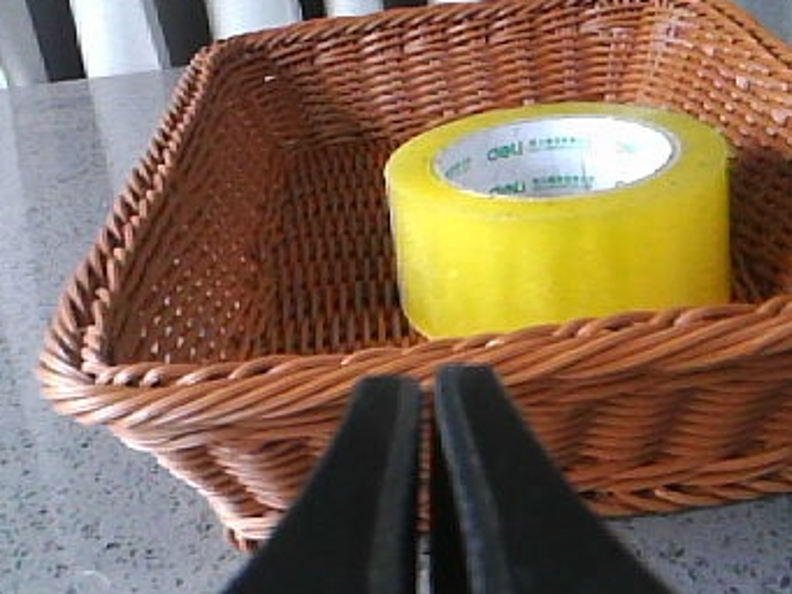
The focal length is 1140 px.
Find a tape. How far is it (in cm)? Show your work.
Pixel: (558, 212)
Endpoints: (394, 234), (726, 192)
Size in the image = sqrt((726 - 394)^2 + (234 - 192)^2) = 335 px
Actual size ≈ 10.3 cm
Depth = focal length * actual size / size in the image = 1140 * 10.3 / 335 = 35.1 cm
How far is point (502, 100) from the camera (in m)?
0.553
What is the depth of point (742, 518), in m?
0.283
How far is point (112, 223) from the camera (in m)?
0.339
